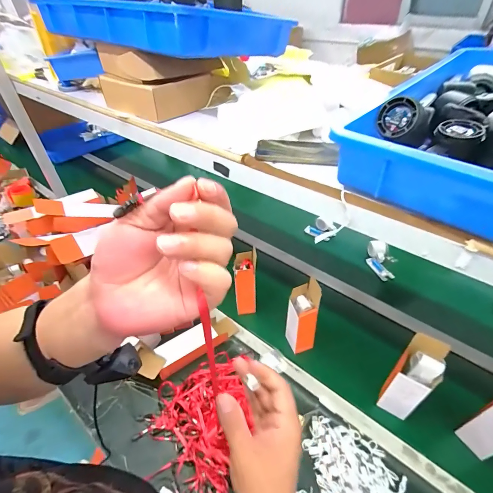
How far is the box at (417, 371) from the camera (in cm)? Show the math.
Opposite edges: (438, 340), (392, 415)
Real size ≈ 19.1 cm
Apparent size = √((438 - 392)² + (415 - 340)²) = 88 px
Focal length ≈ 300 px
Depth = focal length · real size / apparent size = 300 · 19.1 / 88 = 65.1 cm
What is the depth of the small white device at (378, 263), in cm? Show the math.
Opposite edges: (370, 240), (392, 279)
Real size ≈ 15.8 cm
Apparent size = √((392 - 370)² + (279 - 240)²) = 45 px
Depth = focal length · real size / apparent size = 300 · 15.8 / 45 = 105.3 cm
